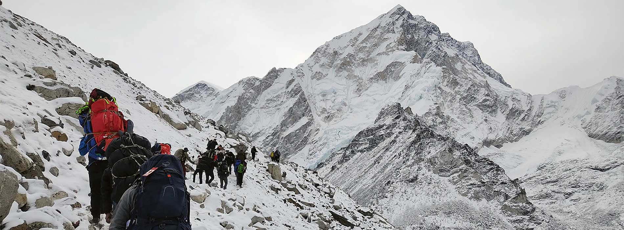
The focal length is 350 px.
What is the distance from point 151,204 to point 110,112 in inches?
141

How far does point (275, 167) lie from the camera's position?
72.7 ft

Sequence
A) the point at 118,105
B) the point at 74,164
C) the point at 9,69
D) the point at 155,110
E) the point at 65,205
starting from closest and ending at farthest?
the point at 65,205
the point at 74,164
the point at 9,69
the point at 118,105
the point at 155,110

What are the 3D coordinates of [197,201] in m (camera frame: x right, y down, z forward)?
(-3.40, 2.56, 10.32)

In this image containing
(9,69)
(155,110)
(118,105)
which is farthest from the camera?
(155,110)

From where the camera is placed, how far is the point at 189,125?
2542 centimetres

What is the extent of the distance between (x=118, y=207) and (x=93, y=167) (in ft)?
9.31

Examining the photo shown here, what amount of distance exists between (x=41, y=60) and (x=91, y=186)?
16.2 meters

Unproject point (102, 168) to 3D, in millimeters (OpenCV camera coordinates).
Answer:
(-3887, 992, 6461)

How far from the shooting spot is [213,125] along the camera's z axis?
104 feet

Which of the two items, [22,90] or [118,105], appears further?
[118,105]

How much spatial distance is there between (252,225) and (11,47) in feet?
51.1

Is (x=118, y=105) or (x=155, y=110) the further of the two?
(x=155, y=110)

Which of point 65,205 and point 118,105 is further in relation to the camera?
point 118,105

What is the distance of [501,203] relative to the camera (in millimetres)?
74625

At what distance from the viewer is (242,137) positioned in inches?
1328

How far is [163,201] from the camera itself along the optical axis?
12.9ft

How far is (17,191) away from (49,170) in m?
2.41

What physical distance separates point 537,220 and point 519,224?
5.12 meters

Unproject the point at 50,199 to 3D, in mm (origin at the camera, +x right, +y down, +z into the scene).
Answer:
(-4567, 1476, 6066)

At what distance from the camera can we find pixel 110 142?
6.20m

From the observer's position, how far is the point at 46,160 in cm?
757

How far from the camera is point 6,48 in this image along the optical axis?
16359 mm
